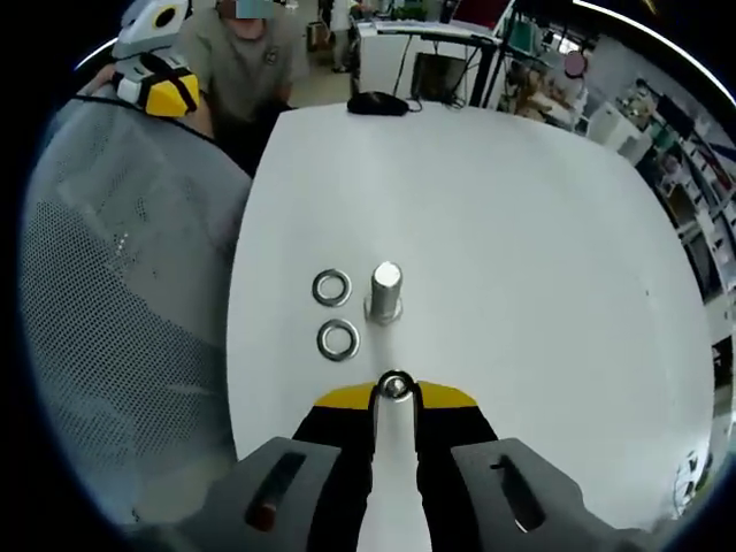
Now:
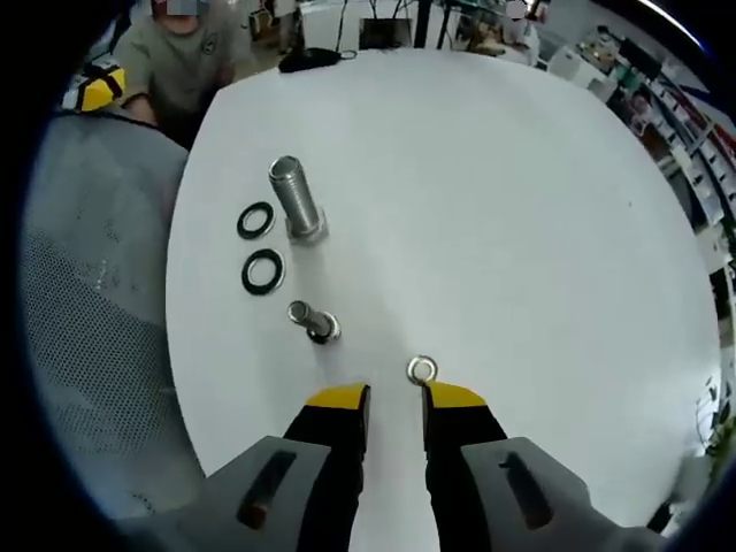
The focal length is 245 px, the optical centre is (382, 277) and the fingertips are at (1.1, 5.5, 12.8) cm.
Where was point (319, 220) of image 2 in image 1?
[395, 309]
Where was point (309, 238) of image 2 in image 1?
[384, 321]
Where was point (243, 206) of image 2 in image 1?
[317, 267]
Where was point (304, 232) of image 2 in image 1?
[380, 315]
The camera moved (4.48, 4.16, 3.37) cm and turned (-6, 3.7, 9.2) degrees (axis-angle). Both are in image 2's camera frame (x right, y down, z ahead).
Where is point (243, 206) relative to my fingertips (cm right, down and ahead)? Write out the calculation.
Match in image 1: (317, 267)
Lens distortion: too large to triangulate
Depth by eye: about 18.4 cm
Right of the camera: about -12.3 cm
Down from the camera: about -6.3 cm
Offset = (right, down, depth) - fingertips = (-12.3, -6.3, 18.4) - (1.1, 5.5, 12.8) = (-13.4, -11.8, 5.6) cm
Would closing now pinch that exact spot? no
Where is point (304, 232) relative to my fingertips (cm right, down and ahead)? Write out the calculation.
Match in image 1: (380, 315)
Lens distortion: too large to triangulate
Depth by eye: about 15.9 cm
Right of the camera: about -5.4 cm
Down from the camera: about -3.0 cm
Offset = (right, down, depth) - fingertips = (-5.4, -3.0, 15.9) - (1.1, 5.5, 12.8) = (-6.5, -8.5, 3.1) cm
Would closing now pinch that exact spot? no
